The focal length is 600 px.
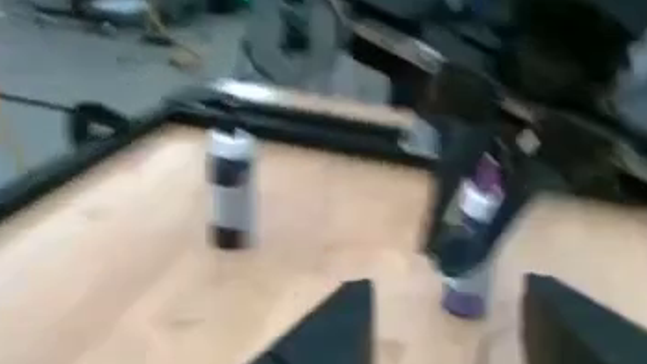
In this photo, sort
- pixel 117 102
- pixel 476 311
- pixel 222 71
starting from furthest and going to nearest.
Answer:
pixel 222 71 → pixel 117 102 → pixel 476 311

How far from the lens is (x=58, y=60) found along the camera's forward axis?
3.768 m

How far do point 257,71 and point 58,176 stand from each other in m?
3.120

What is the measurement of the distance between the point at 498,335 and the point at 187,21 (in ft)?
15.595

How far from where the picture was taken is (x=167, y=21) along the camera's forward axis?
464.4cm

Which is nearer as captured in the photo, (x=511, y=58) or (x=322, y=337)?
(x=322, y=337)

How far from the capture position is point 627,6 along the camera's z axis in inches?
8.64

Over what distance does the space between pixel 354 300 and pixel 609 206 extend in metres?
0.603

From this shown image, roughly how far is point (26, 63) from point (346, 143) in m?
3.531

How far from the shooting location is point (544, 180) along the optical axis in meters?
0.242

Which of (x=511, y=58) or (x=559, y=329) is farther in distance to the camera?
(x=511, y=58)

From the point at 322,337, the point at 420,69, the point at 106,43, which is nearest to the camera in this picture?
the point at 322,337

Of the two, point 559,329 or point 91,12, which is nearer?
point 559,329

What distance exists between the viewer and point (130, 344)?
40.3 cm

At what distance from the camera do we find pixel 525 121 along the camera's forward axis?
0.246 m

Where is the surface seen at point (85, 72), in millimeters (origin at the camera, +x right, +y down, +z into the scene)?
(-1346, -624, 3584)

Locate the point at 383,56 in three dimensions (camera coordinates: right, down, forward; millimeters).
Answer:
(30, -61, 291)

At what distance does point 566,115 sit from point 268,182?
41.8 cm

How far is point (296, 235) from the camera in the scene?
0.534m

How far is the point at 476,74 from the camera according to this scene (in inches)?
9.54

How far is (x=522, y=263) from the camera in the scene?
20.00 inches

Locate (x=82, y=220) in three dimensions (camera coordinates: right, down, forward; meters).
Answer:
(-0.207, 0.034, 0.542)

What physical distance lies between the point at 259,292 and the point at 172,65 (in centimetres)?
355.2
